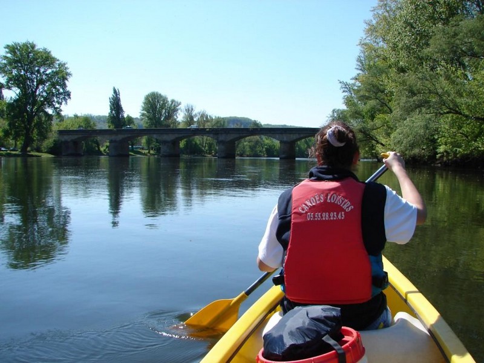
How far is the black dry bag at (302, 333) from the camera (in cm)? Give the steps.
Opposite edges: (262, 336), (340, 329)
Actual size ~ 33.5 cm
Size in the image = sqrt((340 - 262)**2 + (336 - 329)**2) = 78 px
Focal length ~ 470 px
Depth = focal length * actual size / size in the image = 470 * 33.5 / 78 = 201.9 cm
